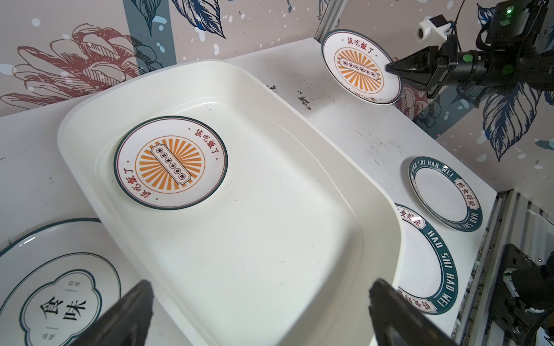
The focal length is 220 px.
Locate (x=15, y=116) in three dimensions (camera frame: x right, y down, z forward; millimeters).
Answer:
(-435, -88, 336)

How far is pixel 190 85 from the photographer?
422mm

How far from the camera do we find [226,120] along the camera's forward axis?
46.9cm

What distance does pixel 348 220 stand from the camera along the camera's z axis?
0.431m

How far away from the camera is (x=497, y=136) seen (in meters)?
0.640

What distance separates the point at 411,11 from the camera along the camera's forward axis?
0.631 m

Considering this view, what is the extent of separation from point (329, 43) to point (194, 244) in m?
0.413

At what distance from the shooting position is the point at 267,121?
45.7 cm

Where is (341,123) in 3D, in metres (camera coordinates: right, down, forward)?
(0.164, -0.122, 0.594)

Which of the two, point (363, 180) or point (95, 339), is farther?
point (363, 180)

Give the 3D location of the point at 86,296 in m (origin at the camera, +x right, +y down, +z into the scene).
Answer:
(-0.232, 0.140, 0.262)

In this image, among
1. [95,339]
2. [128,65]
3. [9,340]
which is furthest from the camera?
[128,65]

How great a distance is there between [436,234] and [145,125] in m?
0.591

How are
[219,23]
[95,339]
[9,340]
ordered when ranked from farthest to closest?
[219,23] → [9,340] → [95,339]

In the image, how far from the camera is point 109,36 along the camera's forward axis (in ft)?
1.231

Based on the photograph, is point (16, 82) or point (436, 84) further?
point (436, 84)

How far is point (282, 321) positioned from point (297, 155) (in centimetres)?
26.1

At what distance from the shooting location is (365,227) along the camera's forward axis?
1.363ft

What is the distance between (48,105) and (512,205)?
107.6 centimetres

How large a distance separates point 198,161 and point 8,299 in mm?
272

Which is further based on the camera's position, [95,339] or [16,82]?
[16,82]

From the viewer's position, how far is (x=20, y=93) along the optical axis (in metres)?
0.337

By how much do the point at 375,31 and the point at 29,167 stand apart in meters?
0.893
